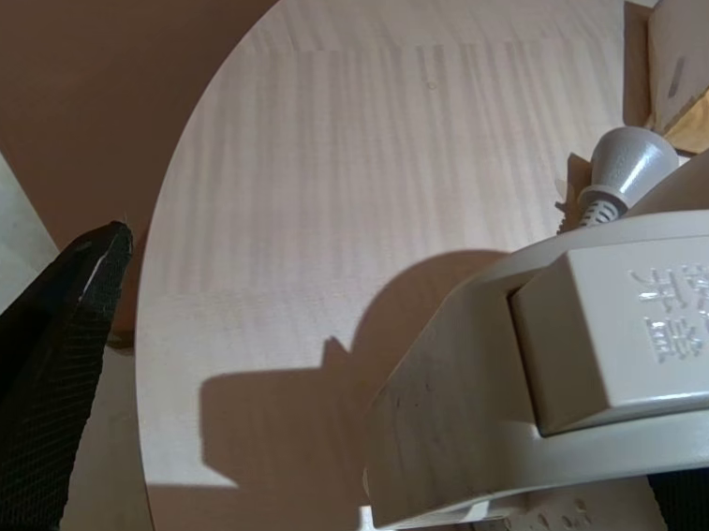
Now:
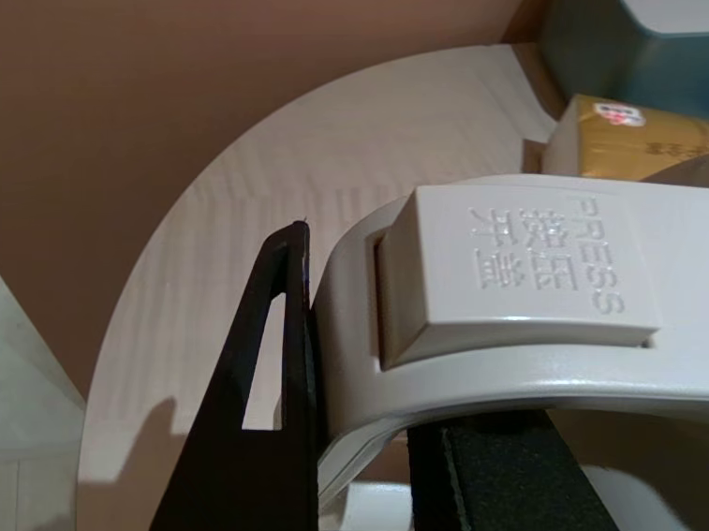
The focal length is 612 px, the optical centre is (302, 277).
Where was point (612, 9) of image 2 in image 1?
out of view
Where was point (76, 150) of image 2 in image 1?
[98, 1]
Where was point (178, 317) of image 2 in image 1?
[242, 183]
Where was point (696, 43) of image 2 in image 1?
out of view
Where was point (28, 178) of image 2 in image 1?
[42, 35]
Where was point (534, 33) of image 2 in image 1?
out of view
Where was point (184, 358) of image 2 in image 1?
[252, 228]
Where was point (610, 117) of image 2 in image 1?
out of view
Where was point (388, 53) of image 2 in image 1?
out of view
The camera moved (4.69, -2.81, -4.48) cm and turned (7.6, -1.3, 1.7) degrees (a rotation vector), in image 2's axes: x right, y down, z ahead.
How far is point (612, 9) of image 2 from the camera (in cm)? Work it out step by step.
Match in image 1: out of view, so can't triangulate
Estimated depth: about 37.3 cm
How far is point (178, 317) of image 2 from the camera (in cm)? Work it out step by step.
Match in image 1: (242, 183)
Lens distortion: small
Corrected for the turn = (242, 183) rotated by (-7.6, 1.3, -1.7) degrees = (255, 267)
Disparity in x = 255 - 178 = 77 px
Pixels from centre = 255 - 302 = -47 px
Depth = (focal length * move right - pixels from centre * move ahead) / disparity = (612 * 4.69 - (-47) * (-4.48)) / 77 = (2870.28 - 210.56) / 77 = 2659.72 / 77 = 34.5 cm
